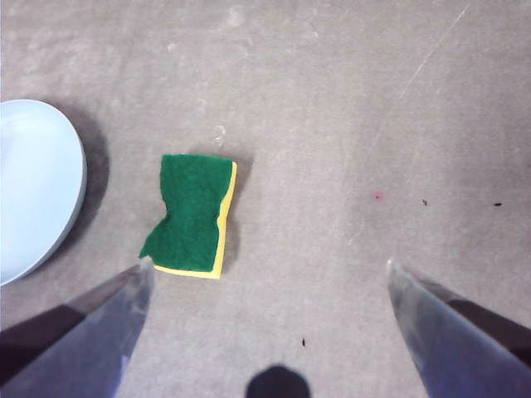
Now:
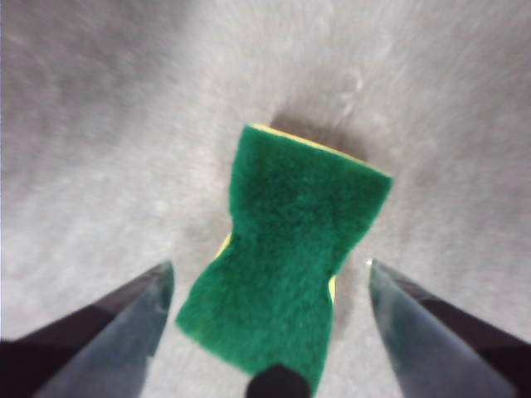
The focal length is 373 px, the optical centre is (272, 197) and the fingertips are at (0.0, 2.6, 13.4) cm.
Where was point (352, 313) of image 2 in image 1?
[241, 244]
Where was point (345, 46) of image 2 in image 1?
[214, 116]
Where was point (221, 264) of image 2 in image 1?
[159, 222]
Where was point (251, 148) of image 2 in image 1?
[166, 163]
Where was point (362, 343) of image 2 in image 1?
[248, 258]
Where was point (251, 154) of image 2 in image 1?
[166, 166]
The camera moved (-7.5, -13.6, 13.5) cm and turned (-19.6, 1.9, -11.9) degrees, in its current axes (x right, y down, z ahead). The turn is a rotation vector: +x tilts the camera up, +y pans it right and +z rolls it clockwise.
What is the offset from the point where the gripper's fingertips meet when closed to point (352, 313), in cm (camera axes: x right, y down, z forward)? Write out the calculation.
Same point in image 1: (241, 244)
Lens distortion: small
Without the rotation = (241, 244) rotated by (19.6, -1.9, 11.9) degrees = (232, 107)
Shift in y = 107 − 313 = -206 px
Pixels from centre = 107 − 197 = -90 px
Depth = (focal length × move down − pixels from centre × move ahead) ÷ shift = (373 × (-13.6) − (-90) × 13.5) ÷ (-206) = (-5072.8 − (-1215)) ÷ (-206) = -3857.8 ÷ (-206) = 18.7 cm
Right of the camera = (x − centre x) × depth ÷ focal length = (352 − 272) × 18.7 ÷ 373 = 4.0 cm
Down from the camera = (y − centre y) × depth ÷ focal length = (313 − 197) × 18.7 ÷ 373 = 5.8 cm
From the fingertips = (right, down, depth) − fingertips = (4.0, 5.8, 18.7) − (0.0, 2.6, 13.4) = (4.0, 3.2, 5.3) cm
Between the fingers? no
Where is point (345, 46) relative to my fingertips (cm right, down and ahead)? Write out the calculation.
Same point in image 1: (214, 116)
Lens distortion: small
Without the rotation = (214, 116) rotated by (19.6, -1.9, 11.9) degrees = (227, -49)
Shift in x = 227 − 345 = -118 px
Pixels from centre = 227 − 272 = -45 px
Depth = (focal length × move right − pixels from centre × move ahead) ÷ shift = (373 × (-7.5) − (-45) × 13.5) ÷ (-118) = (-2797.5 − (-607.5)) ÷ (-118) = -2190 ÷ (-118) = 18.6 cm
Right of the camera = (x − centre x) × depth ÷ focal length = (345 − 272) × 18.6 ÷ 373 = 3.6 cm
Down from the camera = (y − centre y) × depth ÷ focal length = (46 − 197) × 18.6 ÷ 373 = -7.5 cm
From the fingertips = (right, down, depth) − fingertips = (3.6, -7.5, 18.6) − (0.0, 2.6, 13.4) = (3.6, -10.1, 5.2) cm
Between the fingers? no
